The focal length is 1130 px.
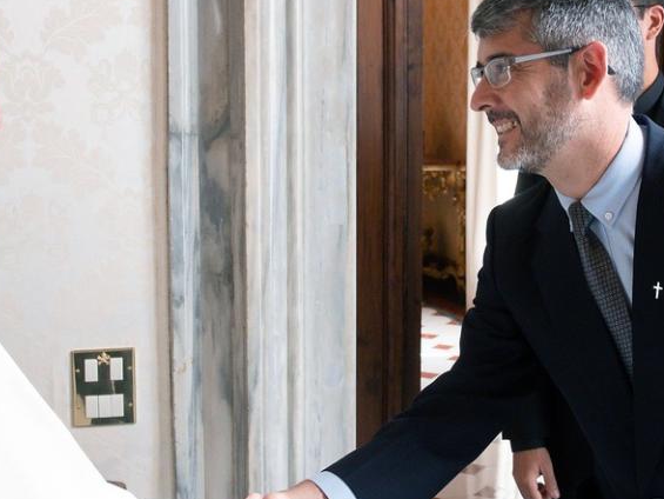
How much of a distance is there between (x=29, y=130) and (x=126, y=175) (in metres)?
0.24

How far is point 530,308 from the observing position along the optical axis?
7.01 ft

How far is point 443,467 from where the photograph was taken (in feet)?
7.45

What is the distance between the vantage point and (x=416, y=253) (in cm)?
317

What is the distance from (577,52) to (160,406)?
1320 millimetres

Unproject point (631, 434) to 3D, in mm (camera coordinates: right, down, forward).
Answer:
(508, 314, 1941)

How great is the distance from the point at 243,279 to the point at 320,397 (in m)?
0.37

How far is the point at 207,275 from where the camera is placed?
8.95 feet

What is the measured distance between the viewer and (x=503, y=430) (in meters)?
2.61

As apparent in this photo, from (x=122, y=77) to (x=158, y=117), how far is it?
123 mm

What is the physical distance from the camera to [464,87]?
7.43 meters

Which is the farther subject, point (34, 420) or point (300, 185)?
point (300, 185)

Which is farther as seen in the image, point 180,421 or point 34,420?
point 180,421

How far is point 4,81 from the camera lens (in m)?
2.50

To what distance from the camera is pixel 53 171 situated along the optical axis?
8.40 feet

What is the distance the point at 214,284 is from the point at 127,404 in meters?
0.36

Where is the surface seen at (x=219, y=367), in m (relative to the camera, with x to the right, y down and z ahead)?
(-0.27, 0.29, 2.73)

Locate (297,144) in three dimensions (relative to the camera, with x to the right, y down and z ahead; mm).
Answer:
(-81, -248, 2664)

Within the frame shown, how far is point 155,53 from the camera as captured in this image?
2.61 m

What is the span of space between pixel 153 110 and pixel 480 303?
35.1 inches
